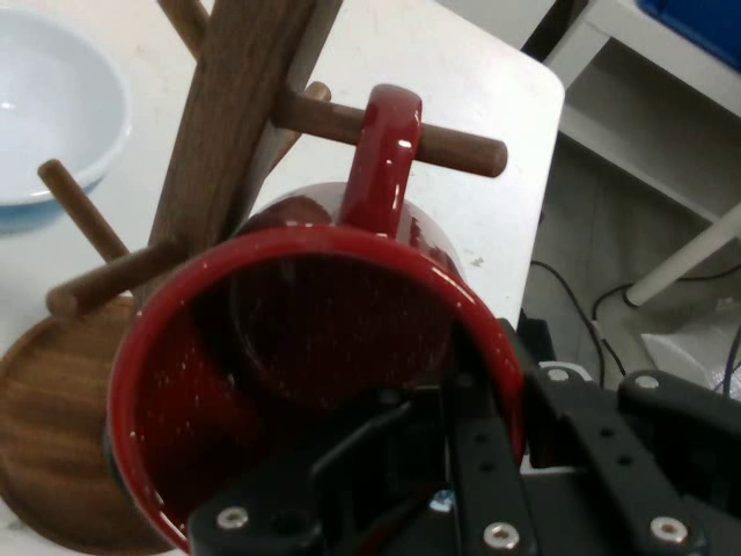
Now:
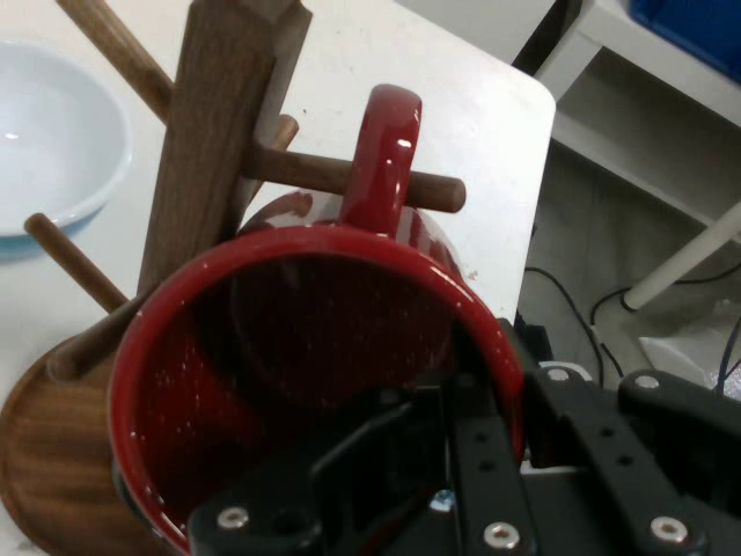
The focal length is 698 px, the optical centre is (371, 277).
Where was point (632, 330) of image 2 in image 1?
[634, 327]
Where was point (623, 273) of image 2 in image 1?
[626, 269]
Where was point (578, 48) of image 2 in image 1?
[586, 37]
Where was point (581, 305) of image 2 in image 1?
[583, 300]
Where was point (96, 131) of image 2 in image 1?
[95, 102]
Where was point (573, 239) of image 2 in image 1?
[576, 233]
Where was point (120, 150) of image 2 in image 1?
[120, 121]
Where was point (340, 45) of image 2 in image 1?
[347, 25]
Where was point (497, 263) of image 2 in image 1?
[502, 250]
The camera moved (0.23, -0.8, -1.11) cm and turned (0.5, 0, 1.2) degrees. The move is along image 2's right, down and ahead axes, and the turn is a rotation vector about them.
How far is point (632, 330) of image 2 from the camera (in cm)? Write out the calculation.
In image 1: (634, 327)
Lens distortion: small
Without the rotation = (634, 327) rotated by (-0.5, 0, -1.2) degrees = (635, 328)
Parallax in x = 635 − 632 = 3 px, too small to triangulate
Estimated depth ≈ 143.7 cm
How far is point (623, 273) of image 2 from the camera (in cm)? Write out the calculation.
In image 1: (626, 269)
Lens distortion: small
Without the rotation = (626, 269) rotated by (-0.5, 0, -1.2) degrees = (626, 270)
Parallax in x = 626 − 623 = 3 px, too small to triangulate
Estimated depth ≈ 151.3 cm
